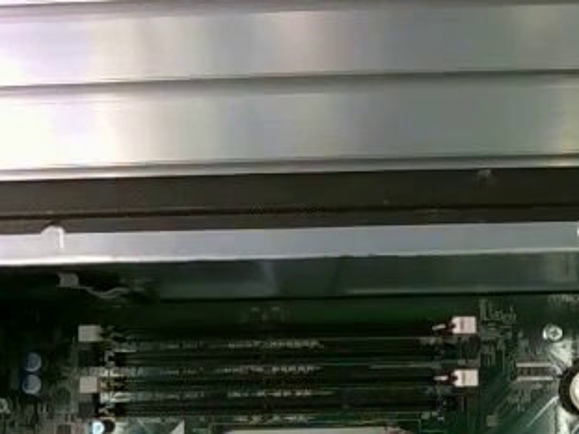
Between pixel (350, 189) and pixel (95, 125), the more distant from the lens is pixel (95, 125).
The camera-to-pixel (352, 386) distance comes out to 0.29 m.
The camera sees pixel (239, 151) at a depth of 0.33 m.
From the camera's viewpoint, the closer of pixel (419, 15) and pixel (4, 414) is pixel (4, 414).
